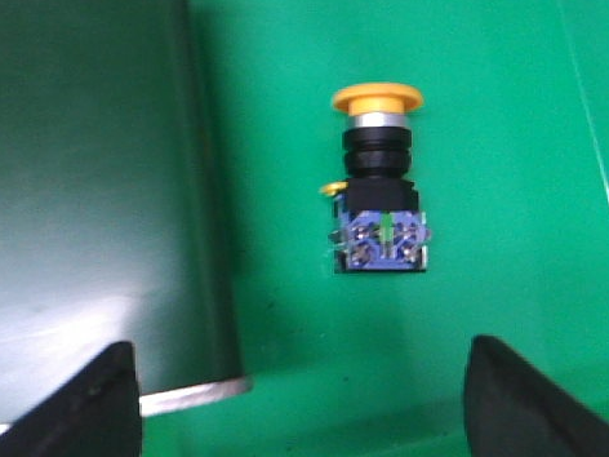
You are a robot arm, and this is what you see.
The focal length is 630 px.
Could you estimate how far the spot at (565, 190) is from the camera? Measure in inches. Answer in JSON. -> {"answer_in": 12.1}
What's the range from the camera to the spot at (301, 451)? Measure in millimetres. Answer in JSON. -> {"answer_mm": 264}
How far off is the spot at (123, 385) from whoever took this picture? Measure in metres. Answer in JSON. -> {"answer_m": 0.097}
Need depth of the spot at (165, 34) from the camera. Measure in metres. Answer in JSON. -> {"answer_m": 0.215}
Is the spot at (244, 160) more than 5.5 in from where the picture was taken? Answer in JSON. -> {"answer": true}
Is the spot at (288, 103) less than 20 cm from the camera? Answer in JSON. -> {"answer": false}
